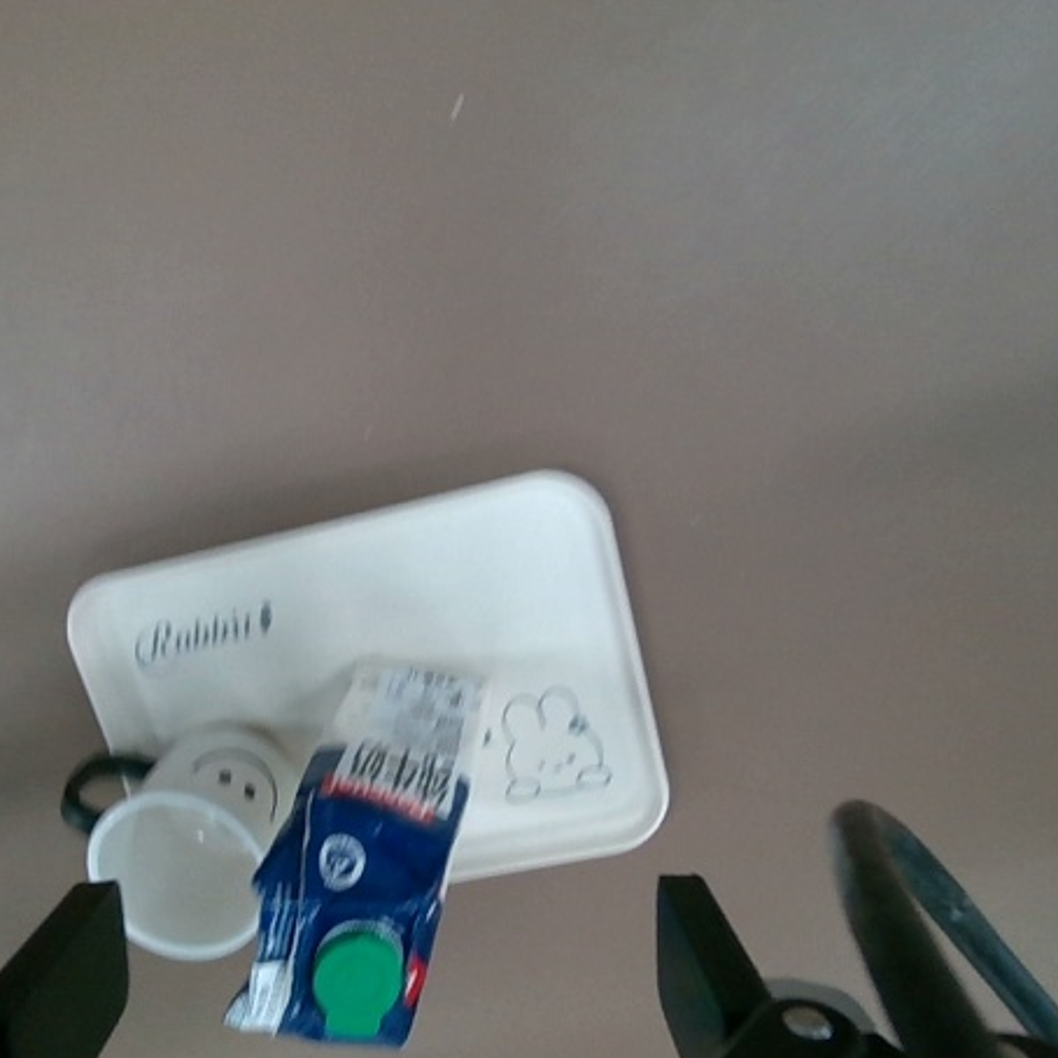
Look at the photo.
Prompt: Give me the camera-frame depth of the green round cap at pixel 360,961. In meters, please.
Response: around 0.327 meters

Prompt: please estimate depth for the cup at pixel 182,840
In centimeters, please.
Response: around 50.4 centimeters

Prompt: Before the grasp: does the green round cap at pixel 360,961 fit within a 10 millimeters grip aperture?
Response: nope

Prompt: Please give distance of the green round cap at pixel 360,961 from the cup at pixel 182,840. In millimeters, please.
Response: around 212 millimeters

